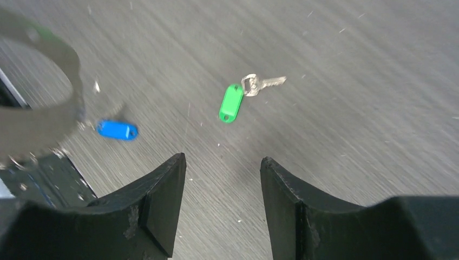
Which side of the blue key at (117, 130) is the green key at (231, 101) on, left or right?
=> Right
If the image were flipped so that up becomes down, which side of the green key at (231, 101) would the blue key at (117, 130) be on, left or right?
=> Left
